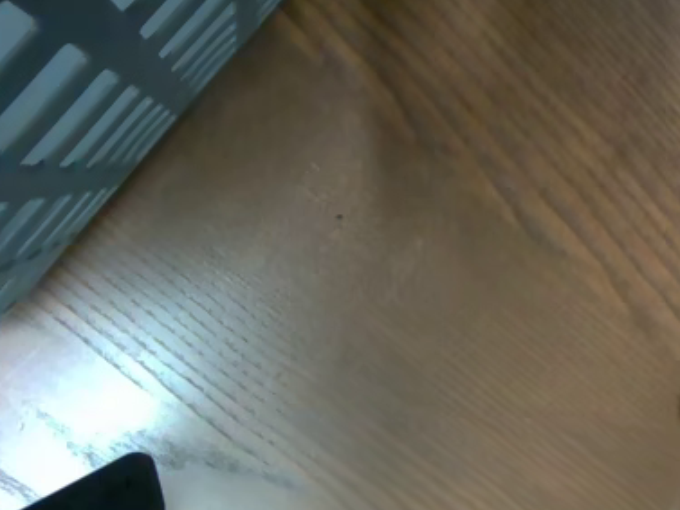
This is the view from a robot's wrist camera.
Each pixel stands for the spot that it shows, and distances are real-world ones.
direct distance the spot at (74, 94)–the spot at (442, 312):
20.5 cm
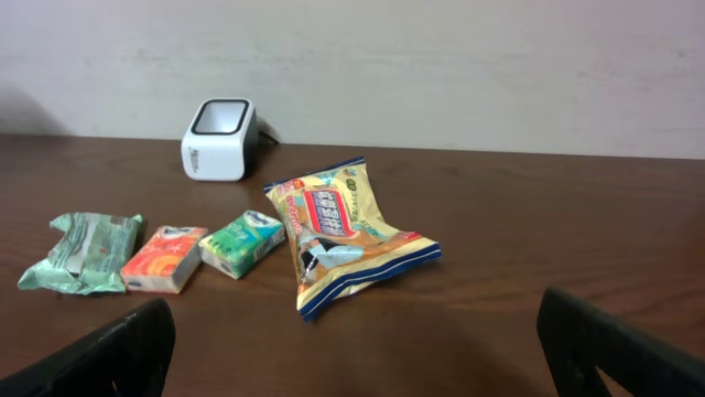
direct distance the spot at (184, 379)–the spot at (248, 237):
13.3 cm
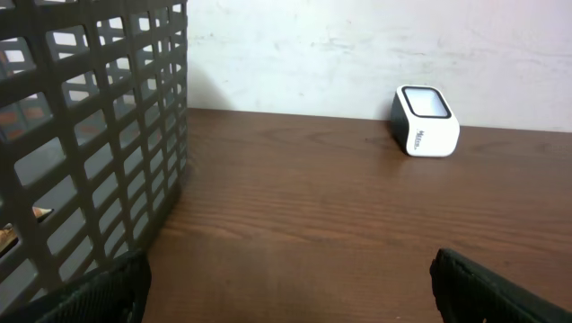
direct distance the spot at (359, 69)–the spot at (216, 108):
30.1 cm
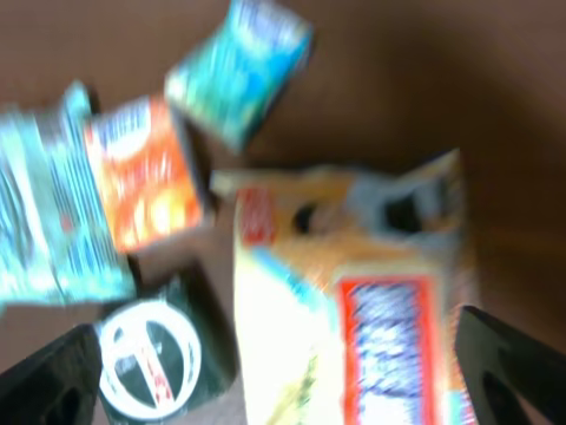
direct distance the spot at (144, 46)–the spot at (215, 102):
8.2 cm
